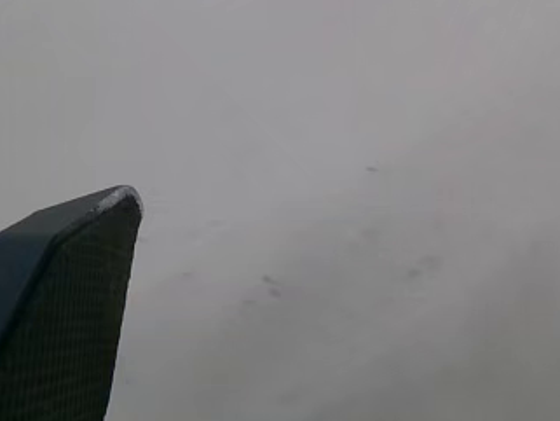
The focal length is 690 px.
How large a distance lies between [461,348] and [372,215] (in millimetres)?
37

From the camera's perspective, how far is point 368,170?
16.3 centimetres

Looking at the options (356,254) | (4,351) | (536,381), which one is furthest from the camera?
(356,254)

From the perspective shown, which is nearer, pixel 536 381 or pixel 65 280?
pixel 65 280

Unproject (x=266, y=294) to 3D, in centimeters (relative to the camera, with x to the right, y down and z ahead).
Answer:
(-0.3, 1.8, 15.2)

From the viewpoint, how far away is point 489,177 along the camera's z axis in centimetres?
15.4

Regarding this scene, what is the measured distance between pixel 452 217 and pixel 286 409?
55 mm

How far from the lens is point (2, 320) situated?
0.064 meters

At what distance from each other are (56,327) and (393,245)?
94 mm

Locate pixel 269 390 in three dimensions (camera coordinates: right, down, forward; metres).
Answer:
(-0.002, 0.035, 0.139)

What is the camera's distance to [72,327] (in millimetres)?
76

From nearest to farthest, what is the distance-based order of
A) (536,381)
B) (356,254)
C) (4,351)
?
1. (4,351)
2. (536,381)
3. (356,254)

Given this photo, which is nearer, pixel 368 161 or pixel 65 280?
pixel 65 280

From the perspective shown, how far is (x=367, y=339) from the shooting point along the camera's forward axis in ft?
0.467

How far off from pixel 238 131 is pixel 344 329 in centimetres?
6.0

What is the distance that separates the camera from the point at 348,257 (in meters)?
0.153

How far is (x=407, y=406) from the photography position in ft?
0.430

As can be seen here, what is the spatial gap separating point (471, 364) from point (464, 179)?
0.145 ft

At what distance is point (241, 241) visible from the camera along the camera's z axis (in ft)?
0.526

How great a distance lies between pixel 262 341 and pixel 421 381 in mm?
34

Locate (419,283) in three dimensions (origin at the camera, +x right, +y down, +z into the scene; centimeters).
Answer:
(3.0, 1.5, 14.6)

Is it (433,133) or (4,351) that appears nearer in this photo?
(4,351)

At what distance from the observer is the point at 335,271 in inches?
6.00
